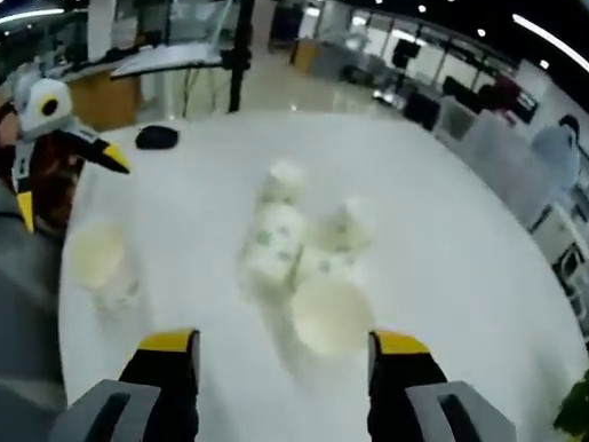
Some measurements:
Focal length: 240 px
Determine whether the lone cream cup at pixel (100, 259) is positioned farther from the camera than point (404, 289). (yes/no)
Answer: no
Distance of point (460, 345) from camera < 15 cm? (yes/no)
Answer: no
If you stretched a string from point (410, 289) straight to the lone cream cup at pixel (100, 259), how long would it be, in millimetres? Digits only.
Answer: 374
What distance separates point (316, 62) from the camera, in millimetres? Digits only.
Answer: 4135
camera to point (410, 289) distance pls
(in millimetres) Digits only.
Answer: 313
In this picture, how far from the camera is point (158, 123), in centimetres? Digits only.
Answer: 48.8
